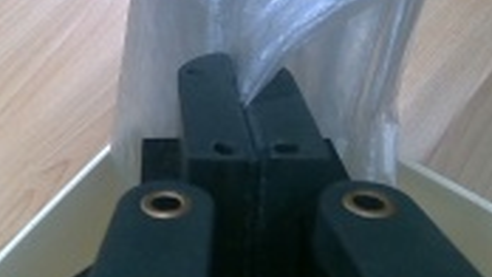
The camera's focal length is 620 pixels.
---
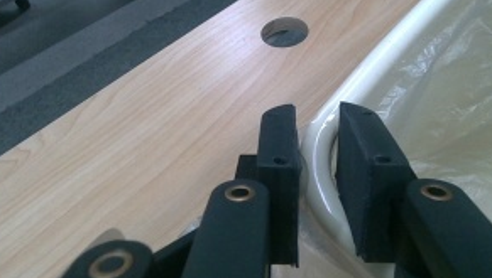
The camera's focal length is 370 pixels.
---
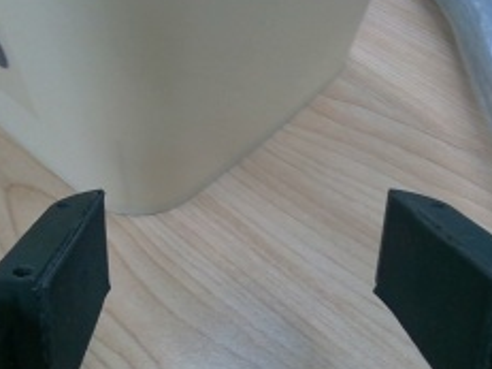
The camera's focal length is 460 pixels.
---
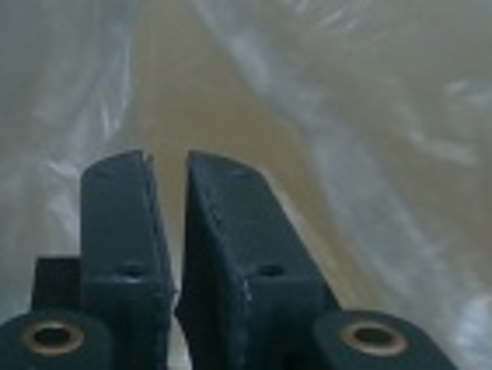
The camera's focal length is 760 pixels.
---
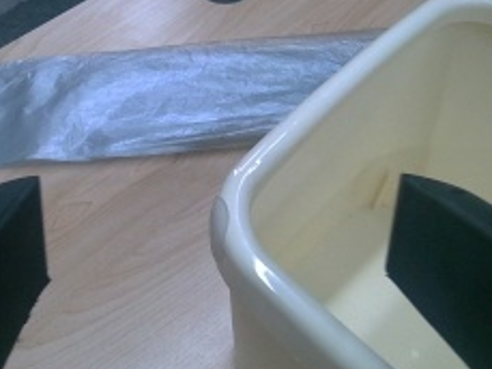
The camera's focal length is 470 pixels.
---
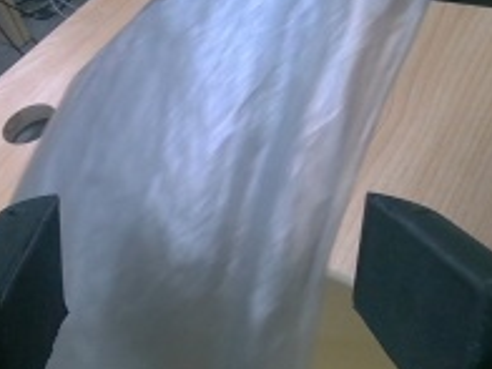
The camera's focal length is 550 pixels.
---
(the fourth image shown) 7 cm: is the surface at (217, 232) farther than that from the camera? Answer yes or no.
Yes
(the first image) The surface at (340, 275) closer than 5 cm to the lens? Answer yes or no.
No
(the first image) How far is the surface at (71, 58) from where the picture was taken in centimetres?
38.9
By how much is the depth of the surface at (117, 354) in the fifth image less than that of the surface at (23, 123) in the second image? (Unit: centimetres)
98.5
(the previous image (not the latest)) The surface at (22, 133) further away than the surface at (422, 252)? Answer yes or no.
Yes
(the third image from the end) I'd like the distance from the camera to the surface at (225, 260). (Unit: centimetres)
8.3
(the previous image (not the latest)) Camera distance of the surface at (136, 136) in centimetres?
32.4
